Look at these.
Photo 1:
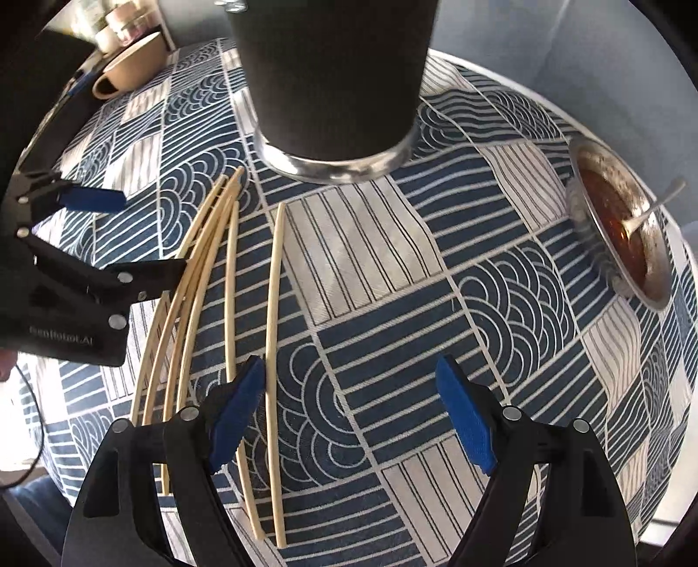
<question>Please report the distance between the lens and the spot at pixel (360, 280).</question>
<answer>13.0 centimetres</answer>
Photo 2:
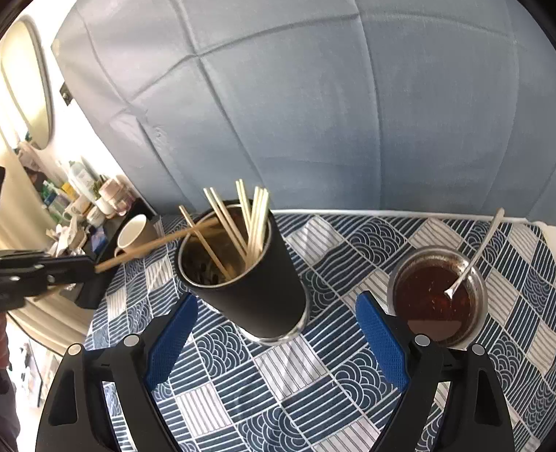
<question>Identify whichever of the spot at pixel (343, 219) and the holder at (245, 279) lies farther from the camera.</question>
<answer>the spot at pixel (343, 219)</answer>
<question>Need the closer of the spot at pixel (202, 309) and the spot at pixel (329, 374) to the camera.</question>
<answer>the spot at pixel (329, 374)</answer>
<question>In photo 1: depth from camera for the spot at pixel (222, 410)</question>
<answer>7.0 centimetres</answer>
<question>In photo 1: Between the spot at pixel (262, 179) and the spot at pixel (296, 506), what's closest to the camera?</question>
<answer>the spot at pixel (296, 506)</answer>
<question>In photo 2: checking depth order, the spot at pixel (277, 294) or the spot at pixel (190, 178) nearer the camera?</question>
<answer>the spot at pixel (277, 294)</answer>
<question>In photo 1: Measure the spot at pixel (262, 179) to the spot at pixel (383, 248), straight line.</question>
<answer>8.5 centimetres</answer>
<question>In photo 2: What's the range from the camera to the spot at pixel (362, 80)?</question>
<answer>20.3 centimetres</answer>
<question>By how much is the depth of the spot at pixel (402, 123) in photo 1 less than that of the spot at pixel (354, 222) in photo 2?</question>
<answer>23.7 centimetres</answer>
